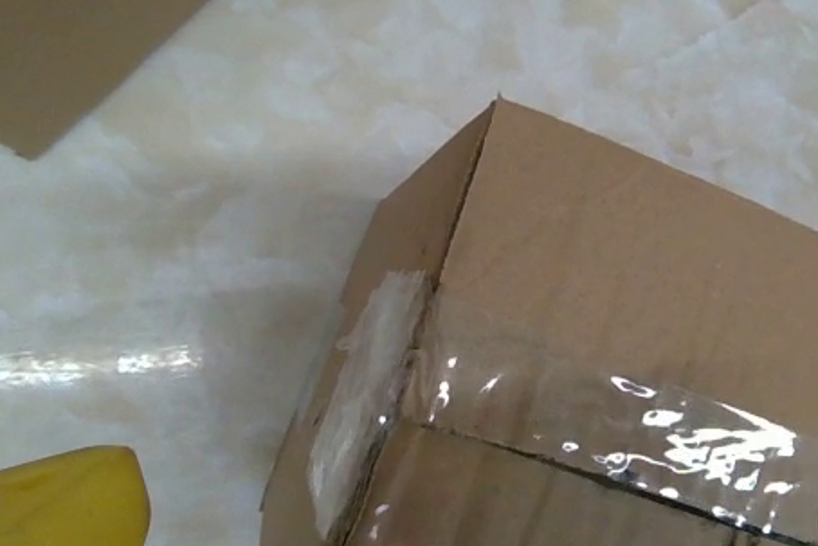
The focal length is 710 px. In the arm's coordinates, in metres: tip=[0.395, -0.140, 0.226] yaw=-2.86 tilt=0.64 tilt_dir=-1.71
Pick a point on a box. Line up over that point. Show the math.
Box: at (487, 489)
Where the gripper would land: (423, 440)
Offset right in the image ≈ 0.013 m
Offset up in the image ≈ -0.010 m
Image right, in the arm's axes = (cos(yaw), sin(yaw)) = (cos(-2.86), sin(-2.86)) = (-0.961, -0.278)
Image up, in the arm's axes = (-sin(yaw), cos(yaw)) = (0.278, -0.961)
Move = offset right × image right + offset up × image up = 0.013 × (-0.961, -0.278) + (-0.010) × (0.278, -0.961) = (-0.015, 0.006) m
Goal = tip + move = (0.395, -0.140) + (-0.015, 0.006) = (0.380, -0.134) m
Length of the move = √((-0.015)² + 0.006²) = 0.016 m
Already lined up (within 0.02 m)? 0.016 < 0.02, so yes
